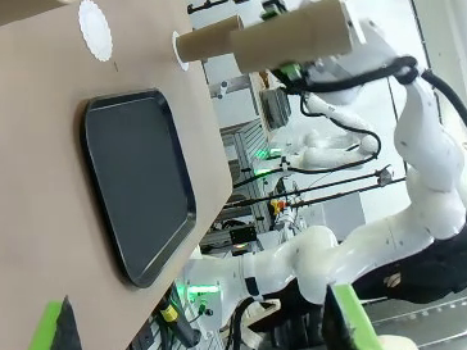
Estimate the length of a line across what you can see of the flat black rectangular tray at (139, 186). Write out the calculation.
Physical size ≈ 26.2 cm
Edges: (115, 96), (165, 264)
Size in pixels = sqrt((165 - 115)^2 + (264 - 96)^2) = 175 px
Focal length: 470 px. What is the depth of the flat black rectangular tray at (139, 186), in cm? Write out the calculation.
Depth = focal length * physical size / size in pixels = 470 * 26.2 / 175 = 70.4 cm
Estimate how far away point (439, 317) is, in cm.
356.3
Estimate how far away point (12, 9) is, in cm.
25.7
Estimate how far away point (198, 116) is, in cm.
113.7
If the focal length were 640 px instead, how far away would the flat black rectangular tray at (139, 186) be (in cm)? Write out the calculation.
Depth = focal length * physical size / size in pixels = 640 * 26.2 / 175 = 95.8 cm
